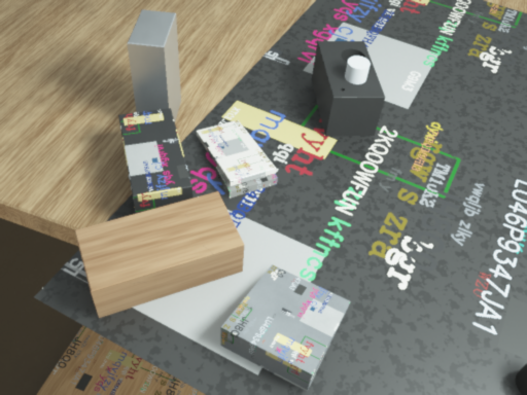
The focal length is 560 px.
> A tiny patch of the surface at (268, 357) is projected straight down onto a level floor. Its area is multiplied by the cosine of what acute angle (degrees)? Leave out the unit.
89
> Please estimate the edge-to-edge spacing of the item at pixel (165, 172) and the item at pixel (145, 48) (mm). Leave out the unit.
8
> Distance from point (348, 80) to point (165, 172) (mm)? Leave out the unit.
220
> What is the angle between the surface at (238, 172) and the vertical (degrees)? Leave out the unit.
82
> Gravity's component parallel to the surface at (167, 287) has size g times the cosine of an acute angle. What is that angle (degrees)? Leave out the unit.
0
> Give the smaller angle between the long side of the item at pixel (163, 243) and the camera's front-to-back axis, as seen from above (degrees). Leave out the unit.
62
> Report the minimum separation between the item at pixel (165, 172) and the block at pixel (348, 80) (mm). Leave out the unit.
160
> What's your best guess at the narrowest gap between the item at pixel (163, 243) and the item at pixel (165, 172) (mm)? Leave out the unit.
9
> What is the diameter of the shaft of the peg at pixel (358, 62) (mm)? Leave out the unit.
23
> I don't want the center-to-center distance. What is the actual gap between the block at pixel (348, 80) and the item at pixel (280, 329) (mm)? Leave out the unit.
179
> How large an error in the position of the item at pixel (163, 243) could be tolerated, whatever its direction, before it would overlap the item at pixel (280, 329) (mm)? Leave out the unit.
18
